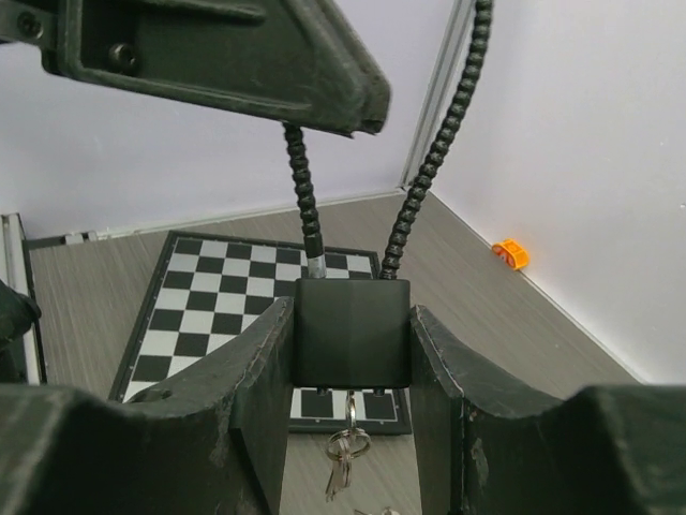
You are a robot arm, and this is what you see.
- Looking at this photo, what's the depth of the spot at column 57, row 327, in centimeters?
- about 54.8 cm
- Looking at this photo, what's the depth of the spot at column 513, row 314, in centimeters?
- about 71.7 cm
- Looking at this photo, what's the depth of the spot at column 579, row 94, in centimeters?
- about 68.5 cm
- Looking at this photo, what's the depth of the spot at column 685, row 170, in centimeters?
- about 58.3 cm
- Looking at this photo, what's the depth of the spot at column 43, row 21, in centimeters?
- about 12.5 cm
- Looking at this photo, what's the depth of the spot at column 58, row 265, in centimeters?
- about 62.4 cm
